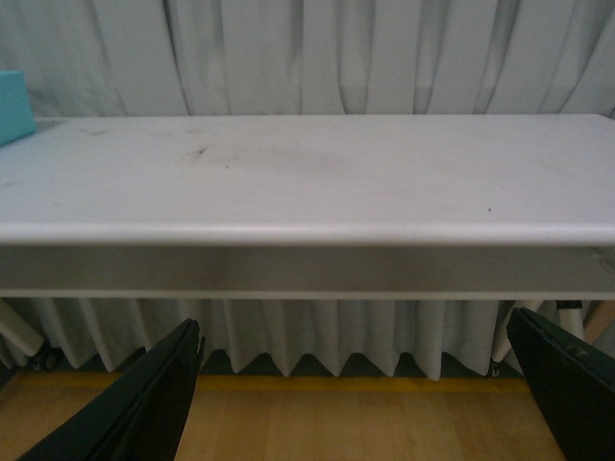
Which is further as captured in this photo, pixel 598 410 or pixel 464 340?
pixel 464 340

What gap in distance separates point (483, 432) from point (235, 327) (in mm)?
613

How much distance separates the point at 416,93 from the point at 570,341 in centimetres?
67.6

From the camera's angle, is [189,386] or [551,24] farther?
[551,24]

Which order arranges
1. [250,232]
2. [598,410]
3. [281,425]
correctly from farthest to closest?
[281,425], [250,232], [598,410]

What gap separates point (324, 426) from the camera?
867 millimetres

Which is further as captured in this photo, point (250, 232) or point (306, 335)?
point (306, 335)

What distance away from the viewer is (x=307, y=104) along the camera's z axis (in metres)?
0.681

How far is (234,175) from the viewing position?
49.1cm

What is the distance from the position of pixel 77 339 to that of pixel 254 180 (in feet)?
2.611

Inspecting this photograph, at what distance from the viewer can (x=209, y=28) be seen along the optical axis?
61.8 cm

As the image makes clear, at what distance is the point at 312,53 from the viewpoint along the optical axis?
2.067 feet

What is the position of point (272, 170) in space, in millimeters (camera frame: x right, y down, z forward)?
(-46, -85, 502)

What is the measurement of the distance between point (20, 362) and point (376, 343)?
0.909m

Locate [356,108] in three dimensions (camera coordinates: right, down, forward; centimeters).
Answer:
(8.9, -23.1, 69.3)

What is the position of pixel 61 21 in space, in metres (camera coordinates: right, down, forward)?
(-0.412, -0.359, 0.636)

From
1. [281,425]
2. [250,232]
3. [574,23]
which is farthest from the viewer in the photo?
[281,425]

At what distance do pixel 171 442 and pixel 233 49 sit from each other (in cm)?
65.8

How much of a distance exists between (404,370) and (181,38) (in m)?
0.869

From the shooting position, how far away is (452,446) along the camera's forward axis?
839mm

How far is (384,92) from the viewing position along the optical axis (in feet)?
2.250

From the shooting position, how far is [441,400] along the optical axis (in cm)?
89.9

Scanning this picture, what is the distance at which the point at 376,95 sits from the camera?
68.7 cm
